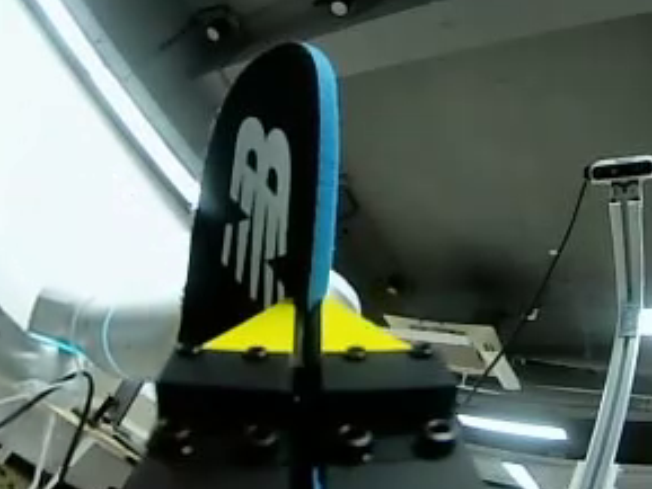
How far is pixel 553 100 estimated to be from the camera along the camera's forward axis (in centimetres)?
221.8

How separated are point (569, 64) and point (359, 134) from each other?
1.480 meters

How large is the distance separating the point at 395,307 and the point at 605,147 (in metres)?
2.646

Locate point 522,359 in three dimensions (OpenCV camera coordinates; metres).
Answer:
(1.779, 1.133, 4.054)

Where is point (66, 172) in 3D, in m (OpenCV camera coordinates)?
(-1.691, -0.400, 2.760)

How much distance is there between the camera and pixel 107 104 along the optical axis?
2961 millimetres

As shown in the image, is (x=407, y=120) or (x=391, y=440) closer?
(x=391, y=440)

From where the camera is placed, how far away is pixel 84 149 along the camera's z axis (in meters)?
2.851

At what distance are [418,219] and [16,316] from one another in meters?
2.869

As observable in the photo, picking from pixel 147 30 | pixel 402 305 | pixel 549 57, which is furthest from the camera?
pixel 402 305

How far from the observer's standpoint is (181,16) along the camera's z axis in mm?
2957

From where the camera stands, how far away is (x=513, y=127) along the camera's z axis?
2.481m

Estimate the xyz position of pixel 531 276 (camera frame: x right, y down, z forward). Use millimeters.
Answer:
(1534, 298, 3367)

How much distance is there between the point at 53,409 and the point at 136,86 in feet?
6.799

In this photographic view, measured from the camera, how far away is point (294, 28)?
8.212 feet

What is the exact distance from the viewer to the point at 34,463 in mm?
2629

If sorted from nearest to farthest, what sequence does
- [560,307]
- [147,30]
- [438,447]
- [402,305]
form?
[438,447] → [147,30] → [560,307] → [402,305]

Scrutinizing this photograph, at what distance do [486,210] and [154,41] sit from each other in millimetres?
2527

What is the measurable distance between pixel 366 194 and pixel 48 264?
231.8 centimetres

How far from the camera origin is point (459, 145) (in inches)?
109.38

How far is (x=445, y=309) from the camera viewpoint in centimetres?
427.3
